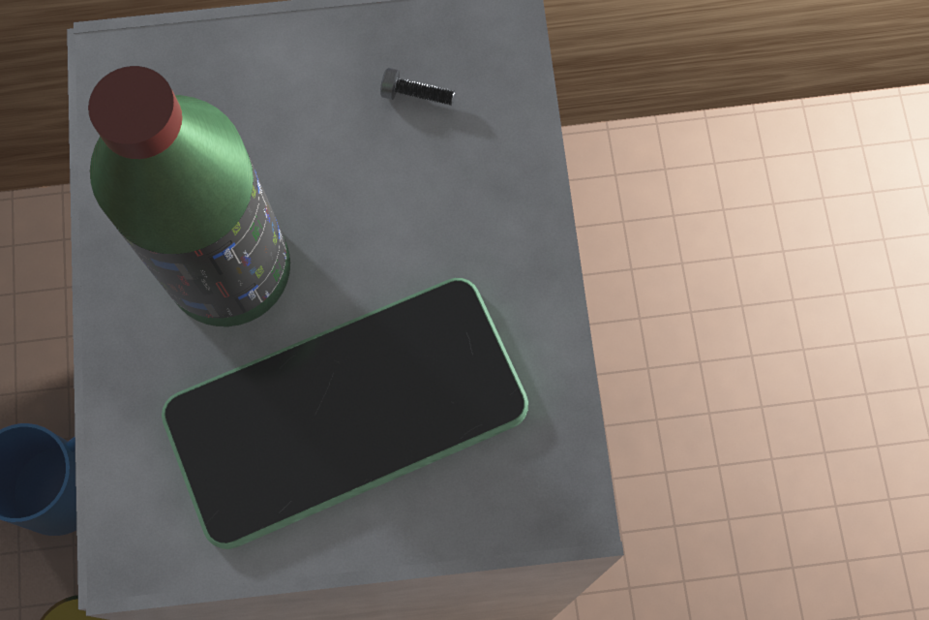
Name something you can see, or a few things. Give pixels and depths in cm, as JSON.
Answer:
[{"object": "bolt", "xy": [412, 88], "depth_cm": 62.0}, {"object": "bottle", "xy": [186, 198], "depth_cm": 46.8}]

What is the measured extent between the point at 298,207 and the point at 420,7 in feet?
0.410

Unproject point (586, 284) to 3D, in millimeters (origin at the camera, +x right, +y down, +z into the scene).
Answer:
(120, -25, 1222)

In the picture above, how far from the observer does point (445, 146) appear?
623mm

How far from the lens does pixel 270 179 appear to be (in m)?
0.619

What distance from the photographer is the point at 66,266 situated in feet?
4.044

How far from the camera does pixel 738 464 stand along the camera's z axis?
1.169 metres

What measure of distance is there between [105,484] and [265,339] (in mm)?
99

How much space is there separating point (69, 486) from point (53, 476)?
0.104 meters

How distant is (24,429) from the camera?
1093 millimetres

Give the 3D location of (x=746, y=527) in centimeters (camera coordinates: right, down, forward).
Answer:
(26.0, 20.0, 115.3)

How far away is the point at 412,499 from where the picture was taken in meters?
0.573

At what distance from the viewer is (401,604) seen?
0.710 m

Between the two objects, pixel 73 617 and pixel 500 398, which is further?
pixel 73 617

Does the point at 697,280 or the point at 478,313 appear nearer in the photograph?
the point at 478,313

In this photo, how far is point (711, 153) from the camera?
1260 millimetres

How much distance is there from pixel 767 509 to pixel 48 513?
2.107 feet

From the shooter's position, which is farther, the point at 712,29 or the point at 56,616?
the point at 712,29
